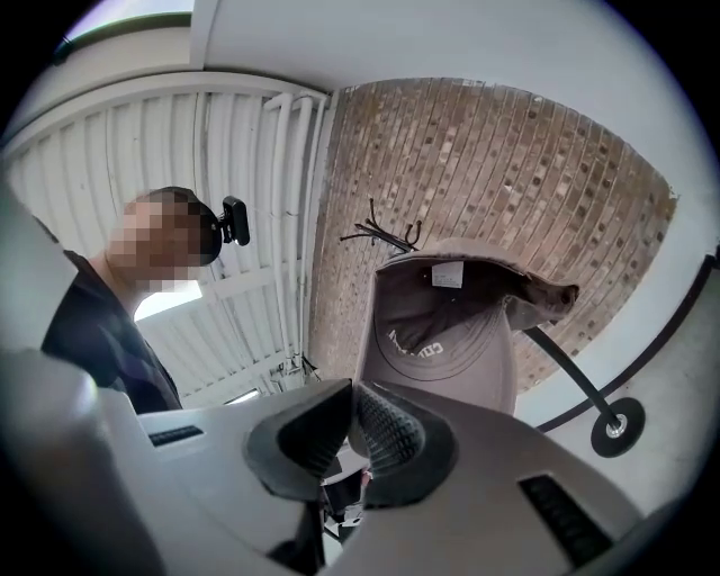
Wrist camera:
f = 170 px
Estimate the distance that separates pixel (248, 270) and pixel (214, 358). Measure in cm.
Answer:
157.2 cm
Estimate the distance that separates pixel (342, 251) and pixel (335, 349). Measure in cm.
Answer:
137.4 cm
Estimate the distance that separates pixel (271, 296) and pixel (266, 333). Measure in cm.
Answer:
74.9 cm
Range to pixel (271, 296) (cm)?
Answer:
220.7 cm
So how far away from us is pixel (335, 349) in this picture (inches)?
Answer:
89.8 in
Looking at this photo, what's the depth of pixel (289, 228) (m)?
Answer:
1.574 m
